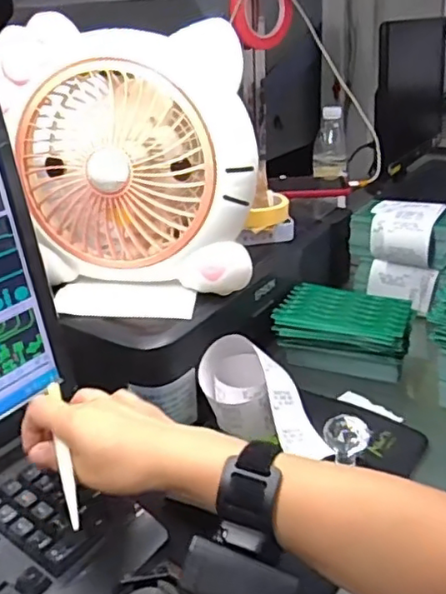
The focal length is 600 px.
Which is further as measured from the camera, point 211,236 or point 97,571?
point 211,236

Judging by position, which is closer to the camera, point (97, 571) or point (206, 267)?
point (97, 571)

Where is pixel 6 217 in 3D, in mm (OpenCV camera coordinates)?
(-176, -65, 485)

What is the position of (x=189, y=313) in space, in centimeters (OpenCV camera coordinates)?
(-3.2, 1.5, 57.4)

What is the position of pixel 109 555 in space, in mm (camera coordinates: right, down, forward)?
(-84, 191, 456)

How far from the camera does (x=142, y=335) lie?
56.5 centimetres

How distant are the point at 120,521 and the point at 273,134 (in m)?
1.51

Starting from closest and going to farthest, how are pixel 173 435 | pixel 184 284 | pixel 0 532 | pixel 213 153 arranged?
pixel 173 435, pixel 0 532, pixel 213 153, pixel 184 284

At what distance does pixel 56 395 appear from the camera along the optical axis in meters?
0.48

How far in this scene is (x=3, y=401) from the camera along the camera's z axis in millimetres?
501

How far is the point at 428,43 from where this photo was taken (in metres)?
1.37

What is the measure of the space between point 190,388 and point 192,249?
5.26 inches

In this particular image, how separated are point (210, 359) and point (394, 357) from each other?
8.22 inches

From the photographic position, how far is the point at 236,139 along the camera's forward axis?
543mm

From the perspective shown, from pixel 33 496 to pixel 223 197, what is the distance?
0.30 meters

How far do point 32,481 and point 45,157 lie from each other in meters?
0.30

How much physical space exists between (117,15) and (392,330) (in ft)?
4.79

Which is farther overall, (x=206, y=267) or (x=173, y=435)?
(x=206, y=267)

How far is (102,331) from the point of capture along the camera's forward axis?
1.843 ft

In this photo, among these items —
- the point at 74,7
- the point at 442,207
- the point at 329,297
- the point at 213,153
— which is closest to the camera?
the point at 213,153

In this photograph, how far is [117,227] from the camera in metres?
0.58

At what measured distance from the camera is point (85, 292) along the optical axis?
62.6 cm

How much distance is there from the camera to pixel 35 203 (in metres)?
0.59
